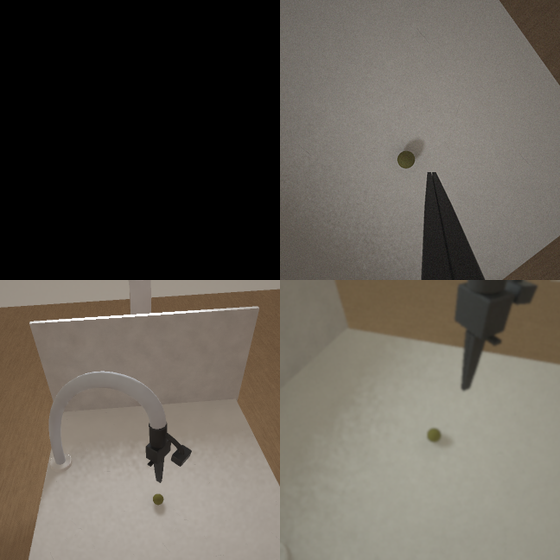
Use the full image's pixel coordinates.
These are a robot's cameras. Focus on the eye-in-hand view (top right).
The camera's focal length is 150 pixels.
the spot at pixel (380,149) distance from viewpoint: 36 cm
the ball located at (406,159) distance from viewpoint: 32 cm
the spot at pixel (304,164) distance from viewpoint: 37 cm
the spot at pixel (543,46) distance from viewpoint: 113 cm
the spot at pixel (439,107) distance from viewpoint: 34 cm
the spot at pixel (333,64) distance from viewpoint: 33 cm
